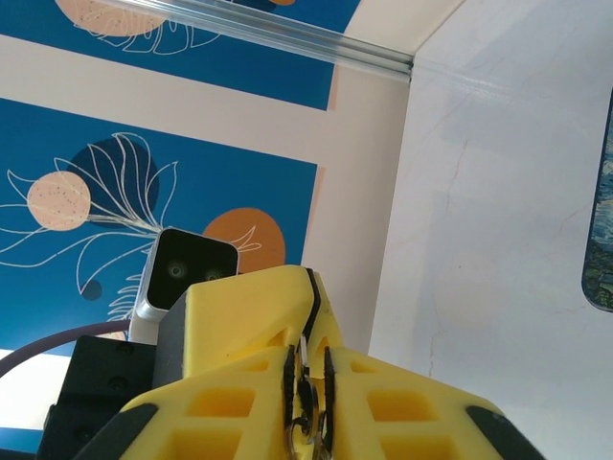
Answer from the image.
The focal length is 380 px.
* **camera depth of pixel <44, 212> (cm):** 63.2
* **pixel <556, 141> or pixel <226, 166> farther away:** pixel <226, 166>
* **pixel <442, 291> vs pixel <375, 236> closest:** pixel <442, 291>
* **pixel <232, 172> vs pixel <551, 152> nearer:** pixel <551, 152>
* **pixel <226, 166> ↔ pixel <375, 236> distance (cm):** 31.3
